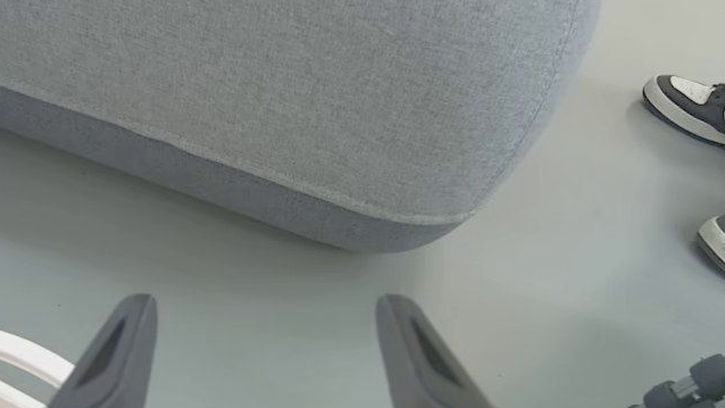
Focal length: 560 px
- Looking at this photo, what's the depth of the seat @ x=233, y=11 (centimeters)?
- 32.3 centimeters
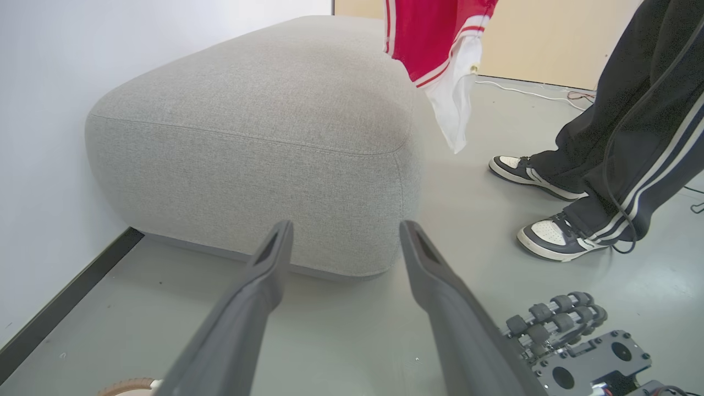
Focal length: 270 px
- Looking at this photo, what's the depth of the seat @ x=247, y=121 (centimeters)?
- 35.6 centimeters
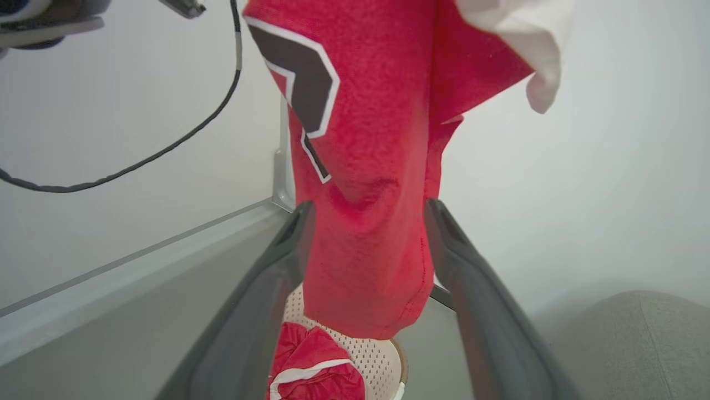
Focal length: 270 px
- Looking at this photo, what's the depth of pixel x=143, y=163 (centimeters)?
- 56.6 centimeters
